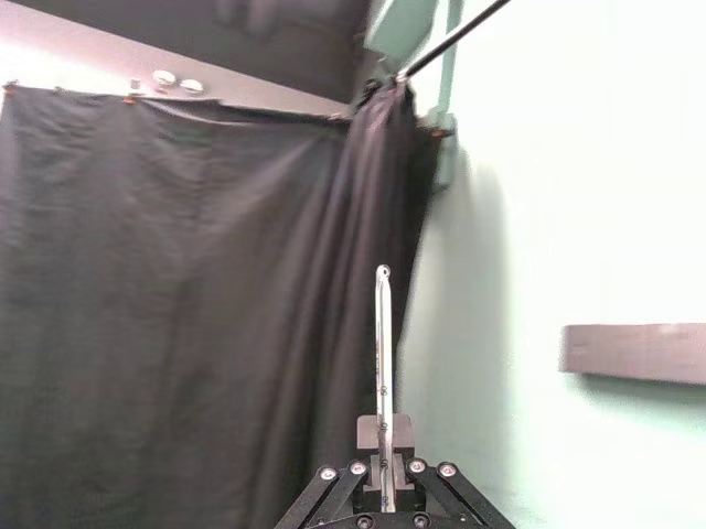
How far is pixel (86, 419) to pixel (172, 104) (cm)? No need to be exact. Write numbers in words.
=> one hundred centimetres
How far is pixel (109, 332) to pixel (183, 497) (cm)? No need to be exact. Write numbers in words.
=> fifty-one centimetres
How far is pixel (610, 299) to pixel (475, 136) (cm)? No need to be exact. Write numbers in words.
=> seventy-two centimetres
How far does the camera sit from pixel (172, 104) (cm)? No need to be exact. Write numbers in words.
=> one hundred forty-two centimetres
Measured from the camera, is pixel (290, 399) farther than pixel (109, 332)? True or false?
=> false
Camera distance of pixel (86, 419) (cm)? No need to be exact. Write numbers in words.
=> one hundred twenty-one centimetres
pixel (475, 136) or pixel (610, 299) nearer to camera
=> pixel (610, 299)
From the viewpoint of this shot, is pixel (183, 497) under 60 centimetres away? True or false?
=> false
